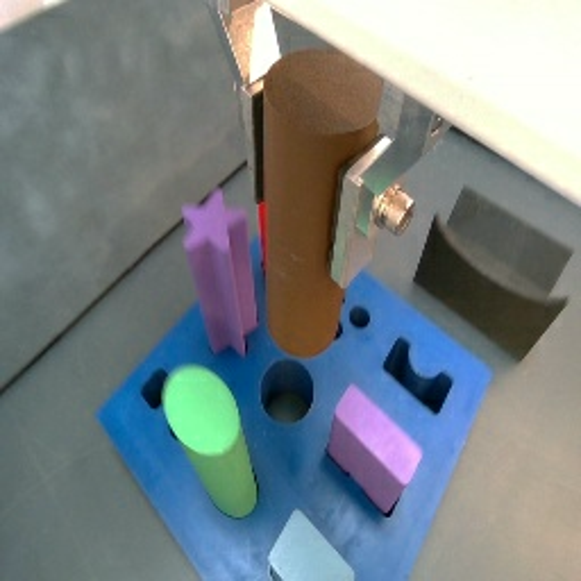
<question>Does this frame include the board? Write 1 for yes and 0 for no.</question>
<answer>1</answer>
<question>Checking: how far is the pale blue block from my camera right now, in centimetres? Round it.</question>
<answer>19 cm</answer>
